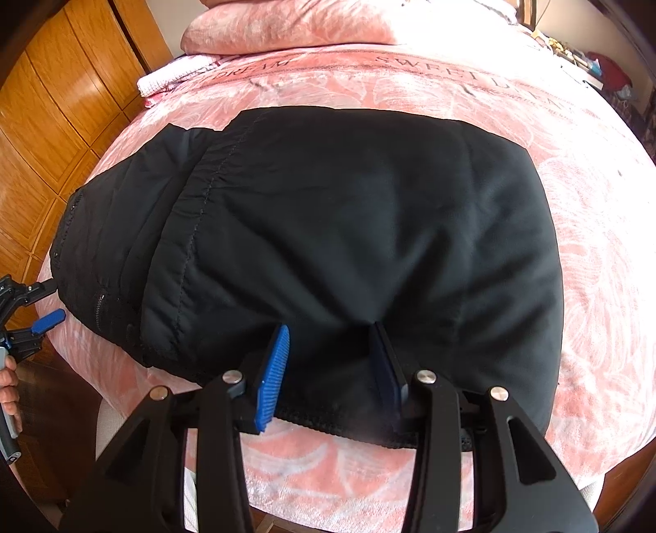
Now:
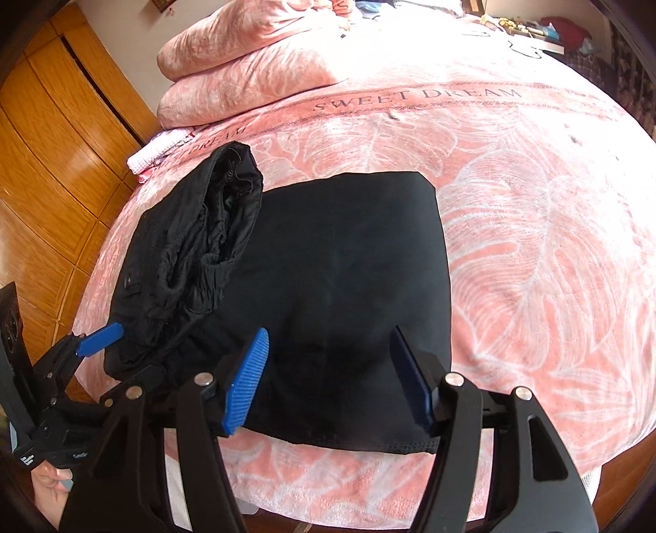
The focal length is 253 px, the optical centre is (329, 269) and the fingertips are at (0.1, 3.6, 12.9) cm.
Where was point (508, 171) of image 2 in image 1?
[576, 180]
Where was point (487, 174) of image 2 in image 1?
[561, 176]
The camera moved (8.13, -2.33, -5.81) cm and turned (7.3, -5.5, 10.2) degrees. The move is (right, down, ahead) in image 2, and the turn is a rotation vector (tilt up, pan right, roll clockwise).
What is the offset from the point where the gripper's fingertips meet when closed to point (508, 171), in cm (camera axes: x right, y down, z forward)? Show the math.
Match in image 1: (576, 180)
Lens distortion: too large to triangulate
Depth by eye ≈ 21.4 cm
Right of the camera ≈ 20.1 cm
Down from the camera ≈ -11.0 cm
From the fingertips = (right, down, depth) - fingertips = (20.1, -11.0, 21.4) - (0.1, 3.6, 12.9) = (20.0, -14.6, 8.5) cm
Is that point where the fingertips would close? no
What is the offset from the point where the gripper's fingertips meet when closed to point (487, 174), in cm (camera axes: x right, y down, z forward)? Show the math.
Match in image 1: (561, 176)
Lens distortion: too large to triangulate
Depth by eye ≈ 22.2 cm
Right of the camera ≈ 17.3 cm
Down from the camera ≈ -10.4 cm
From the fingertips = (right, down, depth) - fingertips = (17.3, -10.4, 22.2) - (0.1, 3.6, 12.9) = (17.2, -14.0, 9.3) cm
Is that point where the fingertips would close? no
